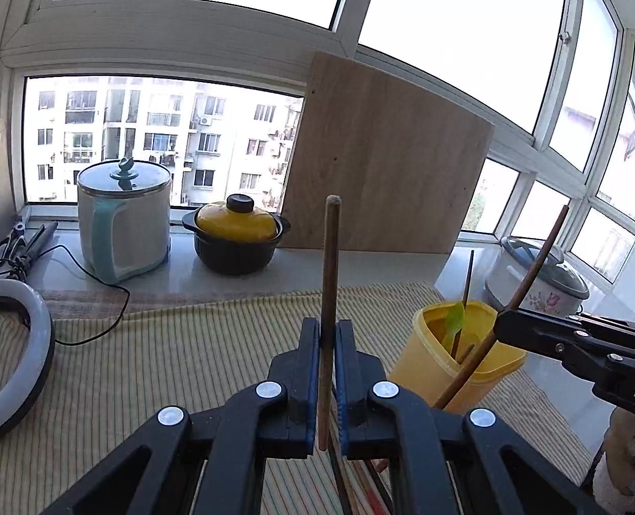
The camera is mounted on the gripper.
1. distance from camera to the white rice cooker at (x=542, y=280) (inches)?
21
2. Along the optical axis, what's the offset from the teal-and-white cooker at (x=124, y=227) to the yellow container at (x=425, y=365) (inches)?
-3
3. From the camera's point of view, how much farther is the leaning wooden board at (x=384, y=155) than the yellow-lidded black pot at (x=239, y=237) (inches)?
6
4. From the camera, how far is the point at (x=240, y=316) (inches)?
18
